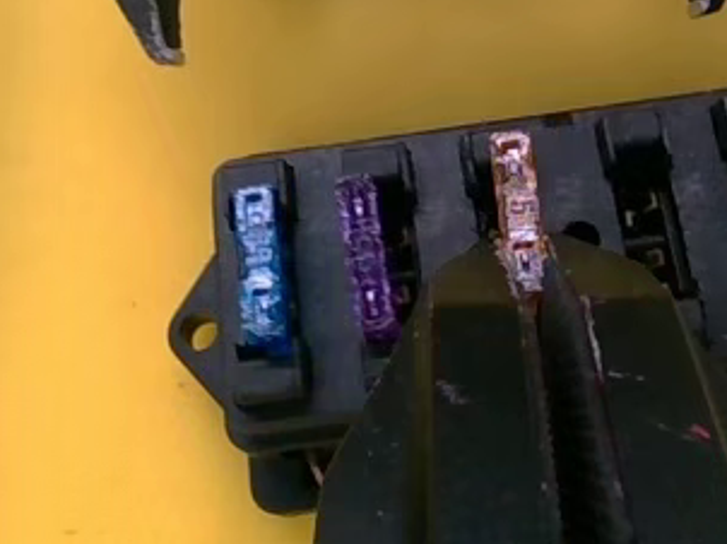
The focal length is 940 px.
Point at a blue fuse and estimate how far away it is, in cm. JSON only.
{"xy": [256, 210], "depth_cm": 11.3}
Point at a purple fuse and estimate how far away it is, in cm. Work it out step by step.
Position in the image: (357, 191)
Opposite edges: (352, 176), (382, 344)
Span in the image = sqrt((382 - 352)^2 + (344 - 176)^2) = 171 px
True span ≈ 2.0 cm
Distance from the camera = focal length * true span / span in the image = 940 * 2.0 / 171 = 11.0 cm
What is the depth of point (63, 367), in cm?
13.4
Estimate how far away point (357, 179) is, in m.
0.114
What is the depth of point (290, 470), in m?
0.121
